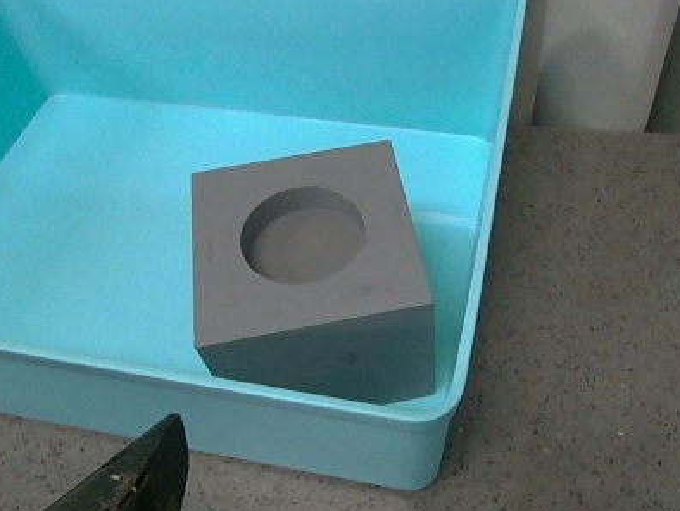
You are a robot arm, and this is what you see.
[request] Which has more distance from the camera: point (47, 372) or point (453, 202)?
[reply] point (453, 202)
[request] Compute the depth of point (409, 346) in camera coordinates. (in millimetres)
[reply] 273
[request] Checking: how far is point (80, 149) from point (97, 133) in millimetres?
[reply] 15
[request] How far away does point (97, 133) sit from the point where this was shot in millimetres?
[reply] 451
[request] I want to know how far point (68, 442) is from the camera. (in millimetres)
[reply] 324
